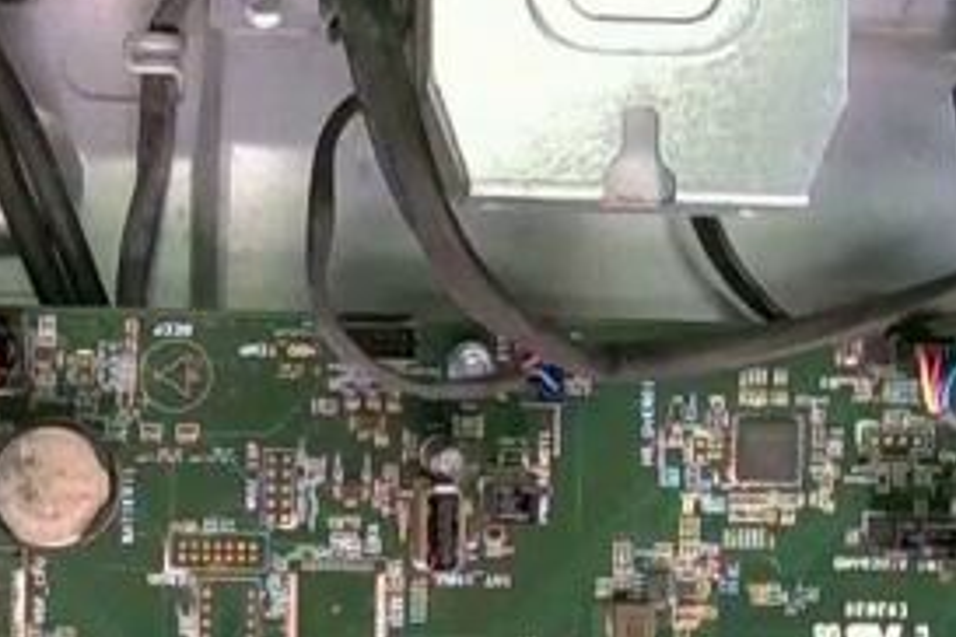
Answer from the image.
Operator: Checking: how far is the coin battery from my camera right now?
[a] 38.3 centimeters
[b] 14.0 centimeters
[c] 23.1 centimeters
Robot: [c] 23.1 centimeters
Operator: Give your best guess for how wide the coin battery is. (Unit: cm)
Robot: 2.0 centimeters
